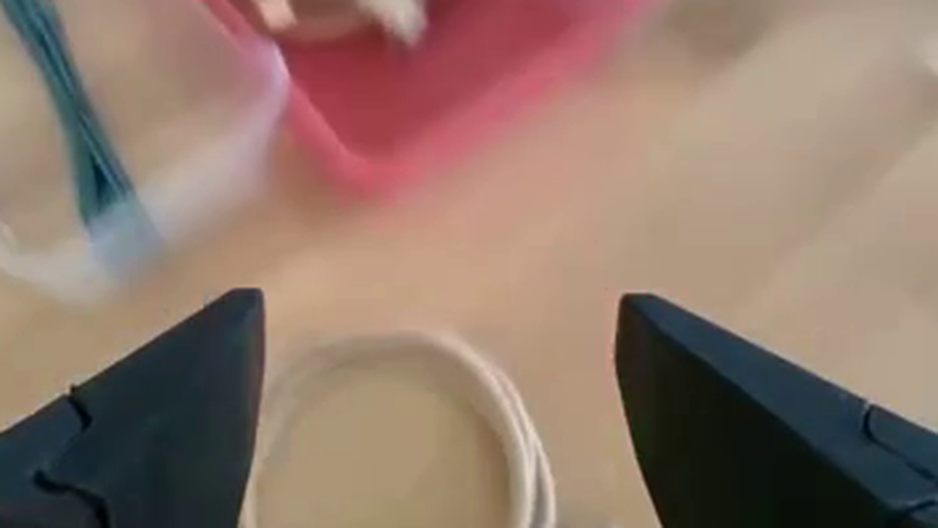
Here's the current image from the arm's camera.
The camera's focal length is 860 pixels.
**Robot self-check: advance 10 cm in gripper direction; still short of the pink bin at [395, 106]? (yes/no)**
Yes.

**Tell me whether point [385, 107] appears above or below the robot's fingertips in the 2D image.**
Above.

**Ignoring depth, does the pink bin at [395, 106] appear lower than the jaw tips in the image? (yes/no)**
No.

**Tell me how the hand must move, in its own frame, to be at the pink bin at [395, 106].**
Right: 0.7 cm; down: 5.7 cm; forward: 32.3 cm.

